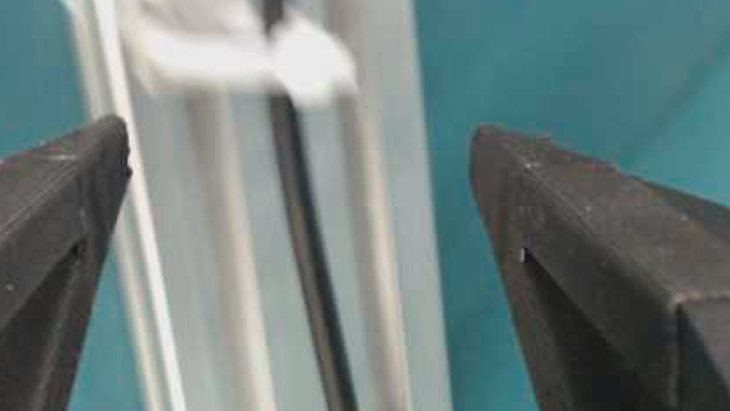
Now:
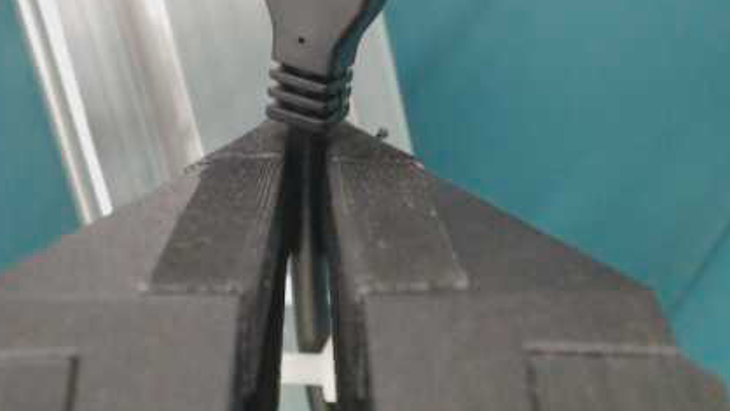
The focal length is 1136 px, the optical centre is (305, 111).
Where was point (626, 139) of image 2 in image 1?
out of view
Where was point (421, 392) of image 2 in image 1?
moved
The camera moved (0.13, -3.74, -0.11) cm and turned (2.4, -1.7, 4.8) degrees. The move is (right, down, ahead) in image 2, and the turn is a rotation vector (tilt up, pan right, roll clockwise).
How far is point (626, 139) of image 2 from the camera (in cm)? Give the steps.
In image 1: out of view, so can't triangulate
Depth ≈ 27.5 cm
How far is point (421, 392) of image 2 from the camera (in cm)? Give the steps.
In image 1: it moved, so can't triangulate
Depth ≈ 7.4 cm
